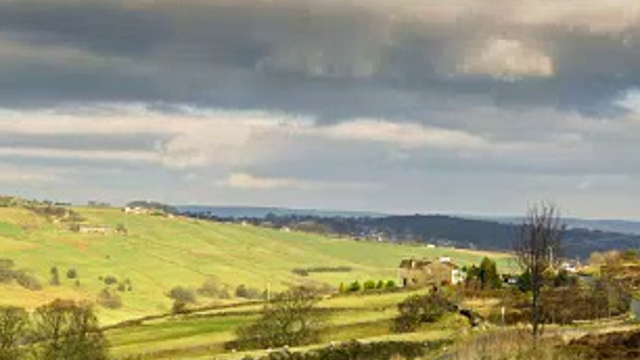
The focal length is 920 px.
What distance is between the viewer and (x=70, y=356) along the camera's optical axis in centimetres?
5863

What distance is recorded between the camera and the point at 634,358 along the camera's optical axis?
27764 millimetres

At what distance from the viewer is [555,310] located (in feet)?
261

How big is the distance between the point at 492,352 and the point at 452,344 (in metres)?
27.2

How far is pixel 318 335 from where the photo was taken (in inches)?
3048

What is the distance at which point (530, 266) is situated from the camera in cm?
5797

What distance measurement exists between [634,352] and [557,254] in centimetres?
3146

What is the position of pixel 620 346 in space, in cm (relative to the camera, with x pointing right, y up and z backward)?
(1074, -601, -3355)

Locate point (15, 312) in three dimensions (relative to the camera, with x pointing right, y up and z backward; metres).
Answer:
(-22.82, -9.95, -67.18)

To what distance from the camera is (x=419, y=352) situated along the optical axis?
62205mm

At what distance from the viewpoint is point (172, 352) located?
77.3m

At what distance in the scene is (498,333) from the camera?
53.4 m

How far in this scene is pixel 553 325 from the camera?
2869 inches

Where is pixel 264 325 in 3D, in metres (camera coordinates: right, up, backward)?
(-4.64, -12.18, -76.22)
